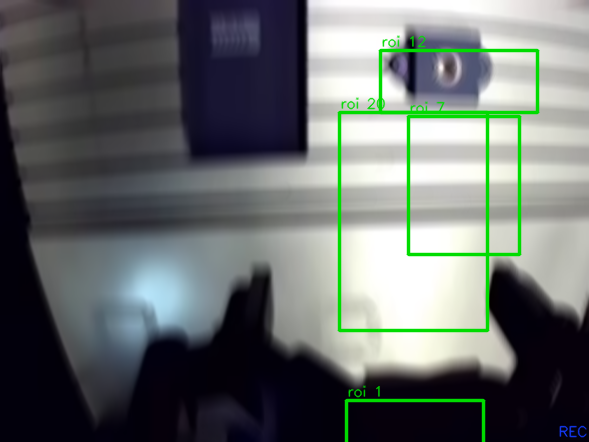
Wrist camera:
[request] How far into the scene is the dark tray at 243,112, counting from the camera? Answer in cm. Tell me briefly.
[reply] Its depth is about 48 cm.
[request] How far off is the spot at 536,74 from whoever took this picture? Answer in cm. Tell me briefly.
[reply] About 47 cm from the camera.
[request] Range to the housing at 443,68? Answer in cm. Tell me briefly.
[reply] 44 cm.
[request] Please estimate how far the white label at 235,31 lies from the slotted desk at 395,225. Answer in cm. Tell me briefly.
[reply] That's roughly 29 cm.
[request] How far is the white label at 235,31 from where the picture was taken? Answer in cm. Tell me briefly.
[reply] Roughly 44 cm.
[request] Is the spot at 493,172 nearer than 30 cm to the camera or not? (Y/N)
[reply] N
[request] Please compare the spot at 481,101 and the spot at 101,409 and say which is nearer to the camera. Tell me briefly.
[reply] The spot at 481,101.
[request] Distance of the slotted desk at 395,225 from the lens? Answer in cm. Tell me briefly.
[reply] The camera is 53 cm from the slotted desk at 395,225.
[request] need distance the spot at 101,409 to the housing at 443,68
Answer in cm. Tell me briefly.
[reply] About 69 cm apart.
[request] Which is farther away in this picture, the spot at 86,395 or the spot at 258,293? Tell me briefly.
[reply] The spot at 86,395, by depth.
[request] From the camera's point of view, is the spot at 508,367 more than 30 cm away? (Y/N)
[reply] Y
